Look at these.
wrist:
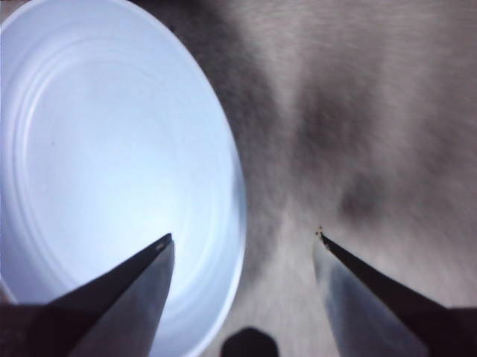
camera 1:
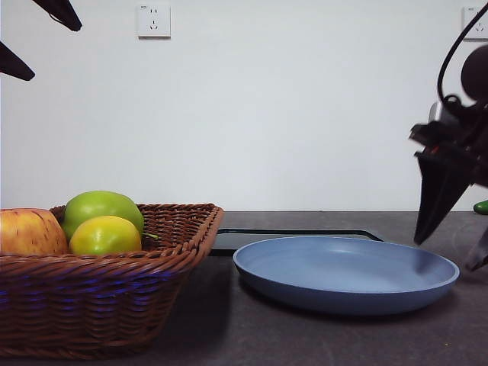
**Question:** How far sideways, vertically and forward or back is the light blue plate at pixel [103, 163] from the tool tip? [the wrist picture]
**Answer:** Go 3.2in left, 0.4in up and 2.7in forward.

